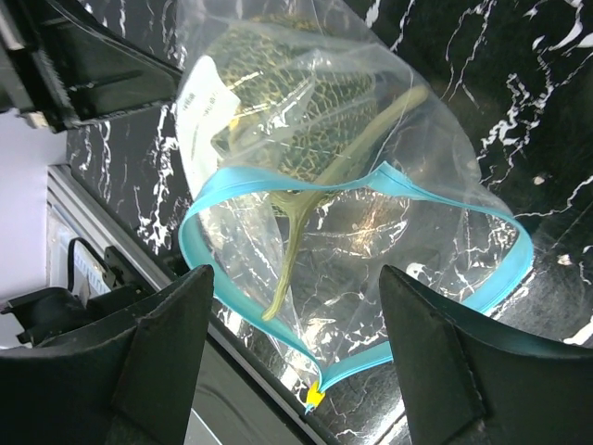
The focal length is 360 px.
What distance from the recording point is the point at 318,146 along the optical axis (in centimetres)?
16.1

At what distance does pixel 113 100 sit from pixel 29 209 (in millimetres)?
531

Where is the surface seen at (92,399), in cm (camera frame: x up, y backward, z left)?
(-3.0, -6.3, 3.6)

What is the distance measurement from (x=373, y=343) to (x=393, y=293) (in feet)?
0.614

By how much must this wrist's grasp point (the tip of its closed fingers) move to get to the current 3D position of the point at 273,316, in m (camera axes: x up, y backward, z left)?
(-0.027, -0.038, 0.012)

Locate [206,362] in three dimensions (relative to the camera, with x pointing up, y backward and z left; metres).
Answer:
(-0.168, -0.448, 0.117)

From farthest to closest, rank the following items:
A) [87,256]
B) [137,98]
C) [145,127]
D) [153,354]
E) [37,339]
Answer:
1. [87,256]
2. [145,127]
3. [37,339]
4. [137,98]
5. [153,354]

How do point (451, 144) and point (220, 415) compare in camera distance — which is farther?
point (220, 415)

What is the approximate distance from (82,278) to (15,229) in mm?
161

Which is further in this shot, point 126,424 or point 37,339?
point 37,339

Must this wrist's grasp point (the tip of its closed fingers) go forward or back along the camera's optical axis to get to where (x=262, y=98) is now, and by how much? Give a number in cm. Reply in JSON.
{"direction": "forward", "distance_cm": 2.0}

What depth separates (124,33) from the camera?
0.412m

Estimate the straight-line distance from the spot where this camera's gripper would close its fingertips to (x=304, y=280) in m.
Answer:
0.183

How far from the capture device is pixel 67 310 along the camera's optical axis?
15.79 inches

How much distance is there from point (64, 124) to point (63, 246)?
1.607 ft

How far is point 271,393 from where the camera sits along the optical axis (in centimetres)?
39.5

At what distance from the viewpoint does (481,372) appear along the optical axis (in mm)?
67

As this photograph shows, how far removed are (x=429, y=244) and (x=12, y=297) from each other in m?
0.812

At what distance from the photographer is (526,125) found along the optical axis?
207mm

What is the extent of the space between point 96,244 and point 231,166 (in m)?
0.514

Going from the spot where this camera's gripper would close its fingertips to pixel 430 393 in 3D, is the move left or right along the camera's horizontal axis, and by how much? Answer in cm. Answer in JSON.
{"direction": "right", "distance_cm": 3.5}

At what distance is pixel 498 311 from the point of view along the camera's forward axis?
0.237m

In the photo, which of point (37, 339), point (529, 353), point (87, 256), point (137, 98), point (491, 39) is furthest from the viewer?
point (87, 256)

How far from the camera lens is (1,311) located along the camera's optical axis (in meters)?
0.377

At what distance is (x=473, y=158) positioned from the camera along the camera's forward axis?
0.226 meters

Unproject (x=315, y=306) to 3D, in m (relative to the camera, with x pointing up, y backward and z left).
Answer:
(-0.072, -0.328, -0.014)
